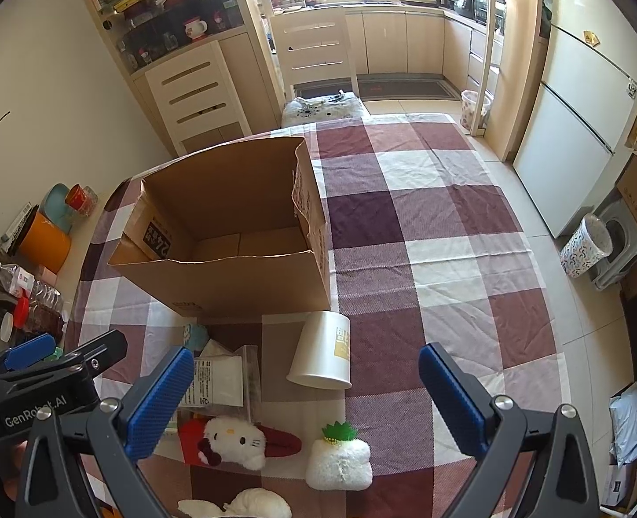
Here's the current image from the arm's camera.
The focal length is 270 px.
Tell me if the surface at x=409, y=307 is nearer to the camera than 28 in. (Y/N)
Y
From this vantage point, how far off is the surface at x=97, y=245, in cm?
47.3 cm
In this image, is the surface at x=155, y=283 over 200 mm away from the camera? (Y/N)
Y
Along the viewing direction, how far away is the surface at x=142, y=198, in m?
0.306 m
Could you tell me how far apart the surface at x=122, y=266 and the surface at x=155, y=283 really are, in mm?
47 mm
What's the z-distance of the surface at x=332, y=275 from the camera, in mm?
365 mm
